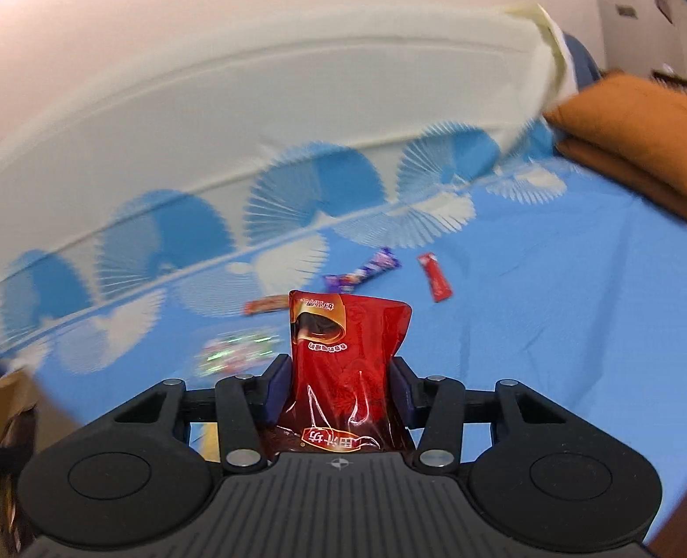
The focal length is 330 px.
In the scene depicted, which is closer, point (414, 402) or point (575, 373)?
point (414, 402)

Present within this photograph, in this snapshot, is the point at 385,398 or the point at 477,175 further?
the point at 477,175

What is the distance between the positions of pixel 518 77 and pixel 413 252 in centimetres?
59.4

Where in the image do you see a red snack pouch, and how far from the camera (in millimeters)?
(344,343), 151 millimeters

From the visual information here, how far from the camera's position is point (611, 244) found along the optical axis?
402 millimetres

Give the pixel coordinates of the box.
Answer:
[10, 395]

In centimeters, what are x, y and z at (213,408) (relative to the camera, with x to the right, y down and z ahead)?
(-3.7, 3.7, 8.4)

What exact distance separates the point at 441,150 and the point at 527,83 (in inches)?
14.13

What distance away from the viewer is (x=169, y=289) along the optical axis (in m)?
0.520

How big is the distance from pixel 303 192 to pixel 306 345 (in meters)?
0.463

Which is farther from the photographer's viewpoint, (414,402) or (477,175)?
(477,175)

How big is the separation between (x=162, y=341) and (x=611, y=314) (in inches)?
23.84

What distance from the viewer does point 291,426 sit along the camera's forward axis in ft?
0.387

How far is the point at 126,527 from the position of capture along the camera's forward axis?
0.031m

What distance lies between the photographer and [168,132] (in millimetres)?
457

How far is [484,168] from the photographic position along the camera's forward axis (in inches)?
25.50

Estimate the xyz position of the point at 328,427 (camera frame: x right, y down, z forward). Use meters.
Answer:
(-0.006, 0.058, 0.119)

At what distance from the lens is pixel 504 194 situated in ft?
1.917

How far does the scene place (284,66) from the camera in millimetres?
483
